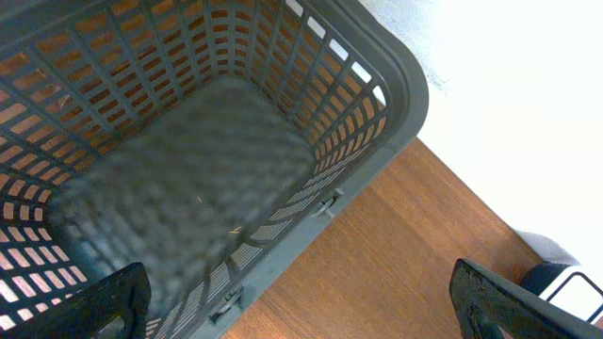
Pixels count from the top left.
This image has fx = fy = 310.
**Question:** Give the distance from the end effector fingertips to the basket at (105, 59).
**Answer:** 34.4 cm.

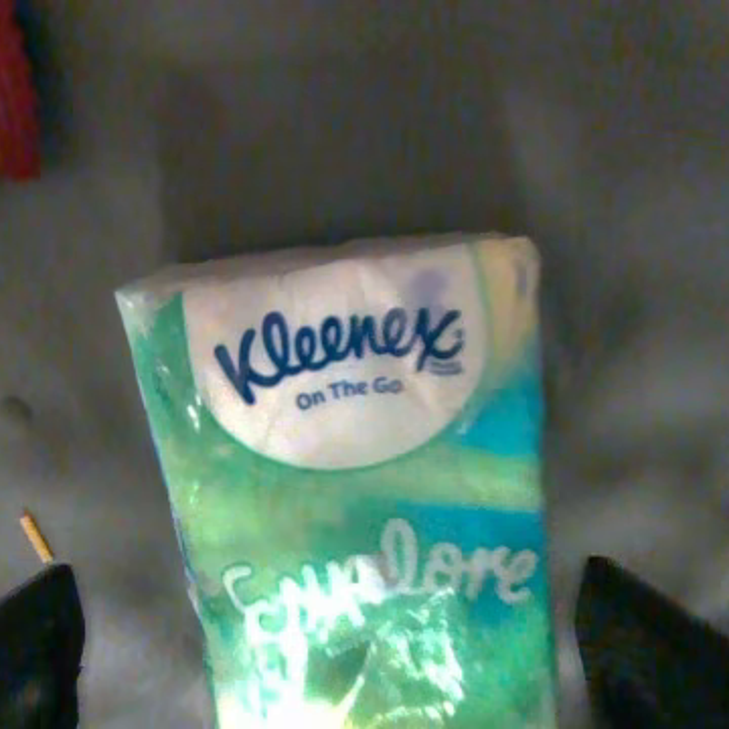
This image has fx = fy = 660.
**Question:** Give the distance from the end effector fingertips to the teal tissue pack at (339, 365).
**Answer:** 3.9 cm.

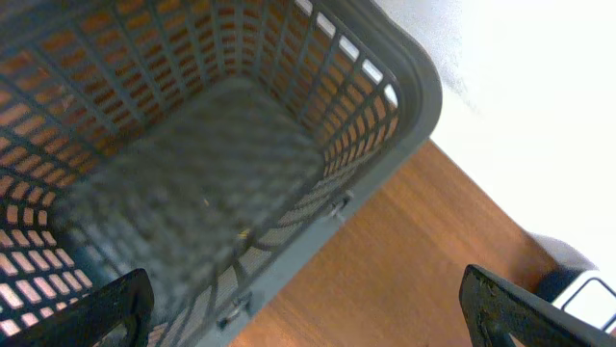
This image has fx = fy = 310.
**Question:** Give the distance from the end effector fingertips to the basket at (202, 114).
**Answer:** 44.5 cm.

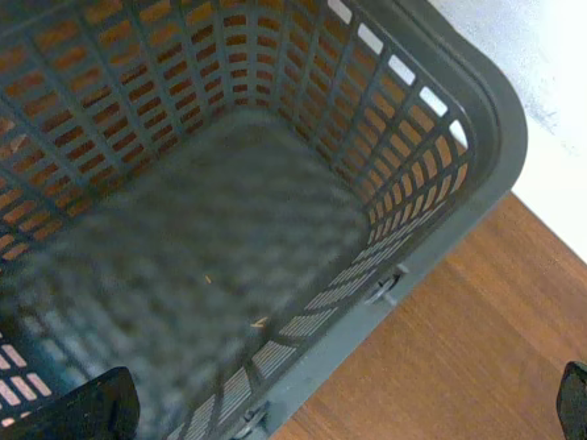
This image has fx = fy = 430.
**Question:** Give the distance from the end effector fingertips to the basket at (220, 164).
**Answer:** 44.1 cm.

